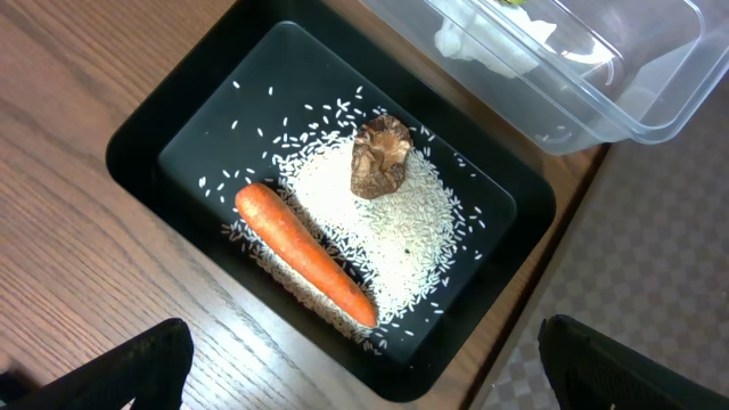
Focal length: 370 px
Input: Current distance from fingertips to the carrot at pixel <267, 214> (centimeters)? Roughly is fine. Reply in plain English.
Output: 17 cm in a straight line.
Input: Is the black tray at pixel <175, 144> leftward or rightward of the gripper? Reply in plain English.
Output: It's left for the black tray at pixel <175, 144>.
Input: How far ahead, along the approach direction, is the black tray at pixel <175, 144> from the gripper fingers (centimeters)? Roughly is fine. Reply in plain English.
Output: Close to 20 cm.
